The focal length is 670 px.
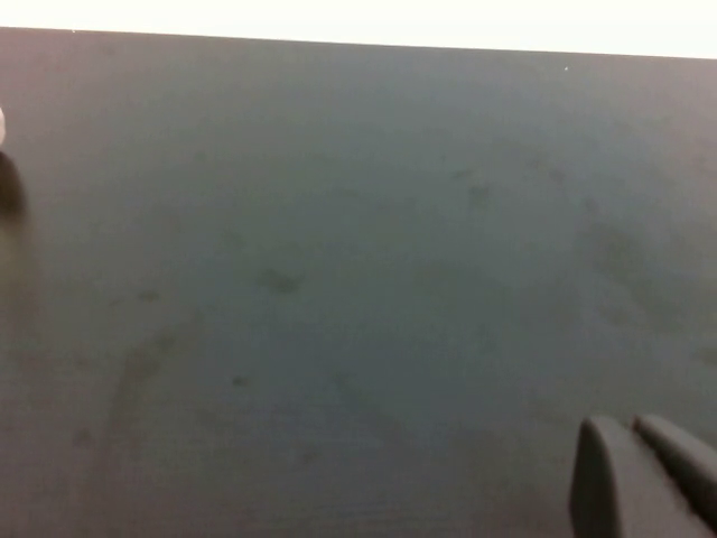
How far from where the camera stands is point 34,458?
0.668 feet

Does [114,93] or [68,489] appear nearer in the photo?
[68,489]

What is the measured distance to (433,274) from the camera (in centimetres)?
29.4

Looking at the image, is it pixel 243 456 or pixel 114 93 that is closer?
pixel 243 456

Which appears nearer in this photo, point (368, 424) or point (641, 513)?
point (641, 513)

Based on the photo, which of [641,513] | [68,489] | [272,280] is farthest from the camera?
[272,280]

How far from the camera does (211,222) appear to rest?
0.300 m

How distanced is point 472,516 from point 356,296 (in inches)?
3.97

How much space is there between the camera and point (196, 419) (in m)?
0.227

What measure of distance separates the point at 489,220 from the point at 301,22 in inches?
8.51

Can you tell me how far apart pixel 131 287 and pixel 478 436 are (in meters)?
0.143

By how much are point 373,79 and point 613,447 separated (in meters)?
0.347

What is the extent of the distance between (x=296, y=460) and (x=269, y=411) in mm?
21

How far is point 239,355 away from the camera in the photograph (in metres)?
0.248

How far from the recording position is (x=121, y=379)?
0.232 meters

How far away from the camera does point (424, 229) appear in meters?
0.316

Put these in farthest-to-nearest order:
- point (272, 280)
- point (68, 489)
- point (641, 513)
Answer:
point (272, 280) → point (68, 489) → point (641, 513)

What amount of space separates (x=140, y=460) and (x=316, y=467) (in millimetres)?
55

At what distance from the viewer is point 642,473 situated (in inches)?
3.64

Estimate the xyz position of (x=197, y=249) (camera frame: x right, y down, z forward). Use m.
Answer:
(-0.064, -0.012, 0.286)

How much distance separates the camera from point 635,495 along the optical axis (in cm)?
8.7

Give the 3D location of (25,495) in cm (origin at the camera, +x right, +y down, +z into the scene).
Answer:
(-9.3, 6.3, 19.4)

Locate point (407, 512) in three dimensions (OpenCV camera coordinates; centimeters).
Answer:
(1.8, 7.2, 20.7)
